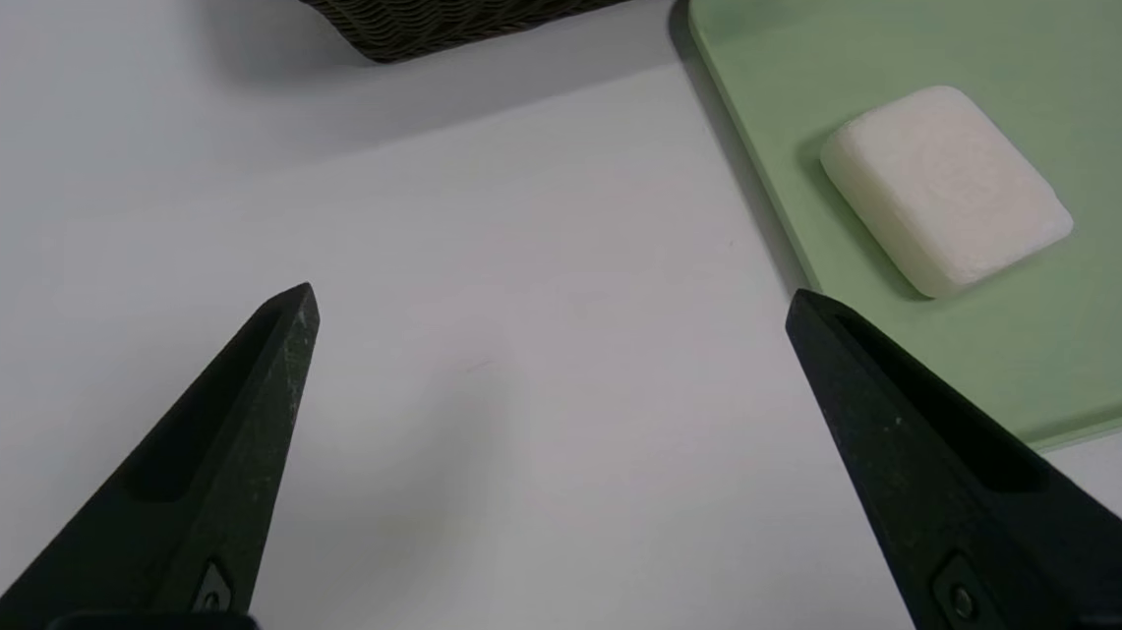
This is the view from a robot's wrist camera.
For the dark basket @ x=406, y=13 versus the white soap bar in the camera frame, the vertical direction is up.
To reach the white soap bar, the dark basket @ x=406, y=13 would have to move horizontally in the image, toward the right.
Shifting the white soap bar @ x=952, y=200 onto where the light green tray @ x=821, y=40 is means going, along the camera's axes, 19 mm left, 95 mm up and 67 mm forward.
